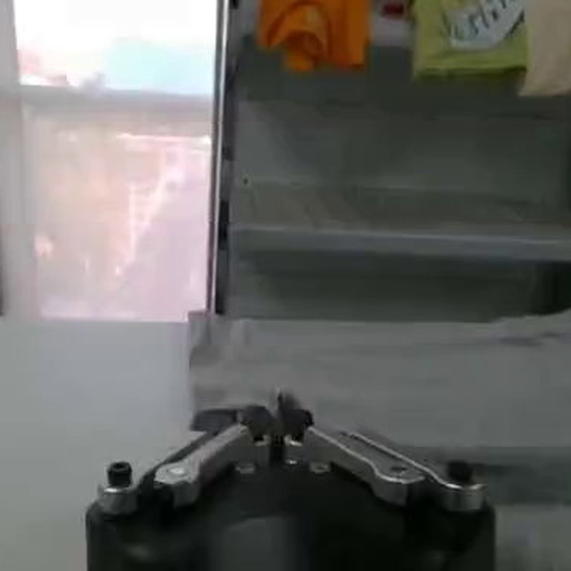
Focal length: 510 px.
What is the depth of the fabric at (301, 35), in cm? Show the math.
Actual size ≈ 18.2 cm
Endpoints: (258, 35), (368, 35)
Apparent size = 368 - 258 = 110 px
Depth = focal length · actual size / apparent size = 510 · 18.2 / 110 = 84.4 cm
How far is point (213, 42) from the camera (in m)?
1.361
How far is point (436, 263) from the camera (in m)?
1.367
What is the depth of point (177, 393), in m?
0.328
